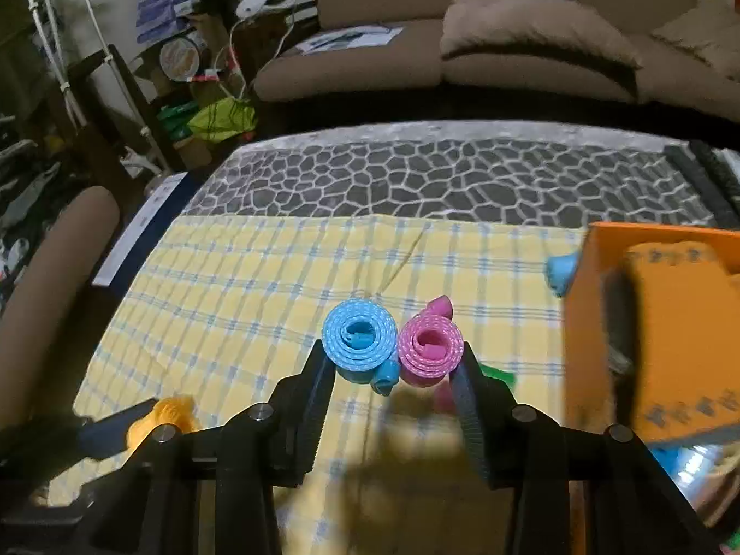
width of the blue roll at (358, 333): 2.3 centimeters
